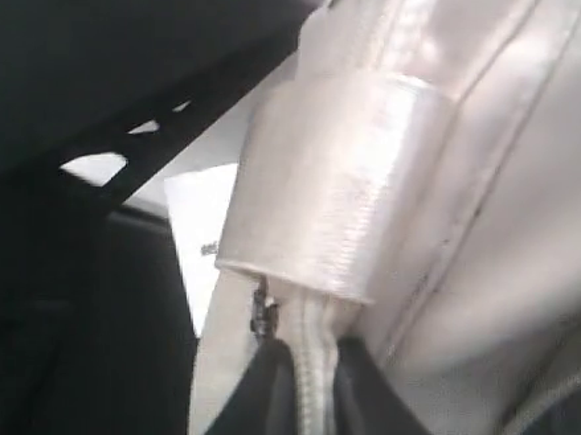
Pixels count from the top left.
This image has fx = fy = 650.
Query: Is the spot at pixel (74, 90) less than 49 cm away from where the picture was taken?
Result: Yes
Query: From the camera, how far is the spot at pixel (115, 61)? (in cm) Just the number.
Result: 29.4
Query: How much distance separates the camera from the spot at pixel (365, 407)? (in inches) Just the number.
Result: 3.5
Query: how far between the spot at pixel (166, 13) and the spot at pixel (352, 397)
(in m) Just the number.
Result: 0.240
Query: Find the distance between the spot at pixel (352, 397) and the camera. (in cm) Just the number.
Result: 9.3
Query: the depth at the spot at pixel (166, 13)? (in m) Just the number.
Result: 0.293
